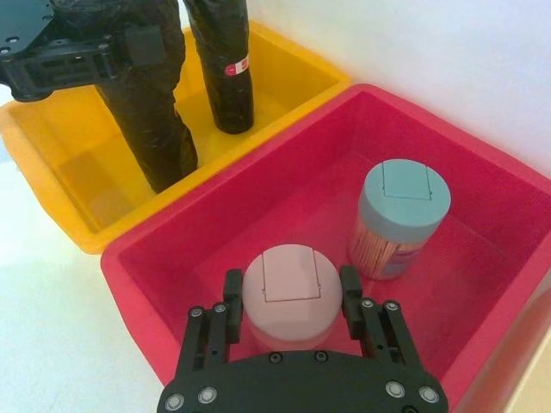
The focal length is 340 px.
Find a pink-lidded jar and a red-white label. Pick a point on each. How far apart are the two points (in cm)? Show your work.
Pink-lidded jar: pixel (290, 303), depth ≈ 15.4 cm
Red-white label: pixel (233, 66), depth ≈ 27.6 cm
Difference across the image ≈ 16.4 cm
Depth difference = 27.6 − 15.4 = 12.2 cm
Distance = √(difference across the image² + depth difference²) = √(16.4² + 12.2²) = 20.4 cm
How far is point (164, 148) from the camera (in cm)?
24.9
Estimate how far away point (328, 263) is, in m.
0.162
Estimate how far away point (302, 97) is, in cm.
32.1
